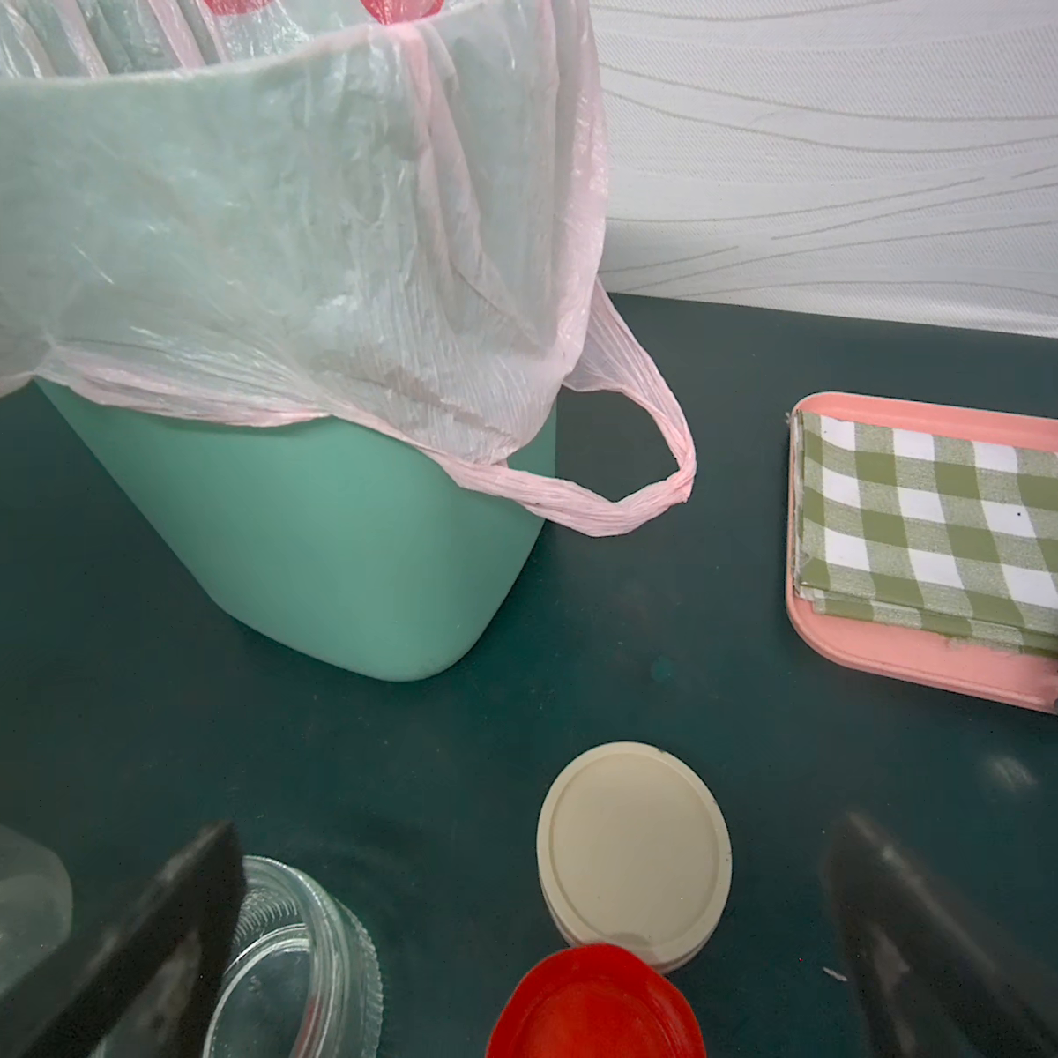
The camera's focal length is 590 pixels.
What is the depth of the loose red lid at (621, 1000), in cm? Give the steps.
Actual span ≈ 6.1 cm
Opposite edges: (509, 1000), (686, 1000)
Span in pixels = 686 - 509 = 177 px
Distance = focal length · actual span / span in pixels = 590 · 6.1 / 177 = 20.3 cm
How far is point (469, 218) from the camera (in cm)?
17.9
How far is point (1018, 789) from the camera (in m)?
0.271
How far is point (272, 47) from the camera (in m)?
0.294
